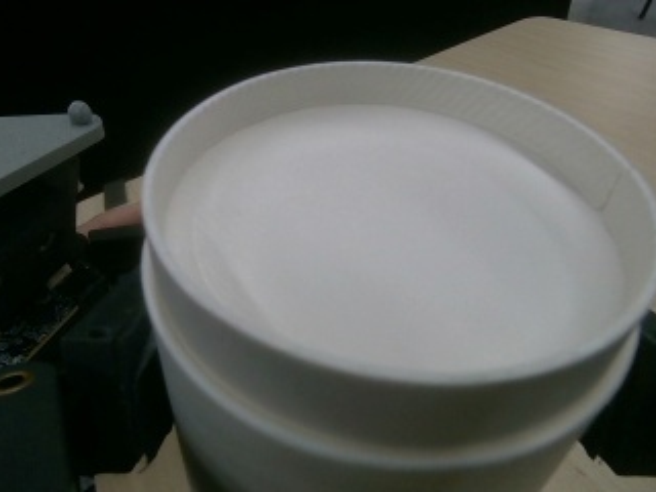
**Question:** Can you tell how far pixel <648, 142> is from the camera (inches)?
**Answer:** Maybe 13.4in.

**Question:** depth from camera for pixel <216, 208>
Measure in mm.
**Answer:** That's 82mm.

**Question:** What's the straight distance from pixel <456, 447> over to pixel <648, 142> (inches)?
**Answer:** Around 14.9in, point to point.

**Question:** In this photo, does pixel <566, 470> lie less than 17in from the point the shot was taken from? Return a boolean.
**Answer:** true

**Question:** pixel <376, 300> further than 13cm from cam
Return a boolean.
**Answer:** false

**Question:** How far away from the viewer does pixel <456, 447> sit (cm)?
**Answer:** Estimated at 5.4cm.

